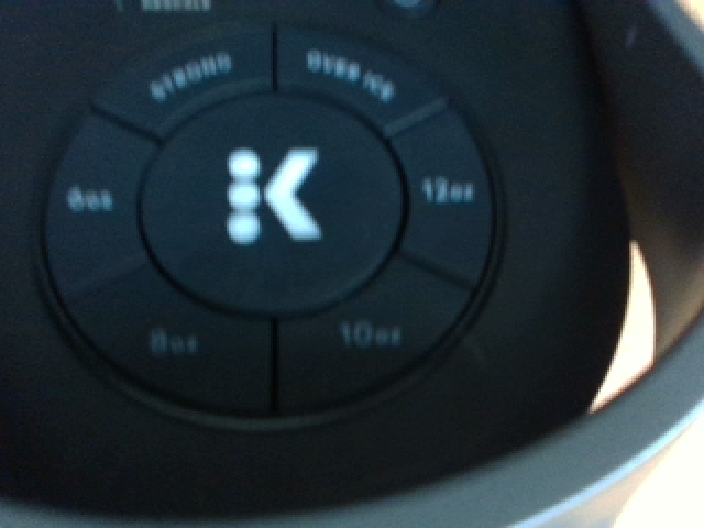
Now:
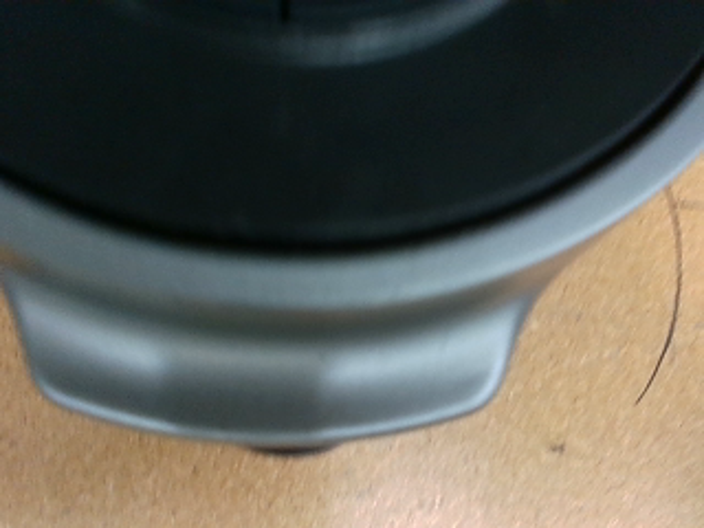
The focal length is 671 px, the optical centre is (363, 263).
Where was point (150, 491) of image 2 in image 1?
out of view
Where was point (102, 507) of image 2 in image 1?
out of view
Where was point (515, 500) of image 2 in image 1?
out of view
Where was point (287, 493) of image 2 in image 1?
out of view
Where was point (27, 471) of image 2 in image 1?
out of view
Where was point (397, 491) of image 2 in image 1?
out of view
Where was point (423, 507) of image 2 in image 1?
out of view
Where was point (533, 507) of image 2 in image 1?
out of view
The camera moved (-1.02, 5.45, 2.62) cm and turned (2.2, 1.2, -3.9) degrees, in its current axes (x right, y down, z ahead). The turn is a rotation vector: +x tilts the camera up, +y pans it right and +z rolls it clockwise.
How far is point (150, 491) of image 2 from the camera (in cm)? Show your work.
Match in image 1: out of view, so can't triangulate
Depth ≈ 33.9 cm
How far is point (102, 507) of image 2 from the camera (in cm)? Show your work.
Match in image 1: out of view, so can't triangulate
Depth ≈ 33.5 cm
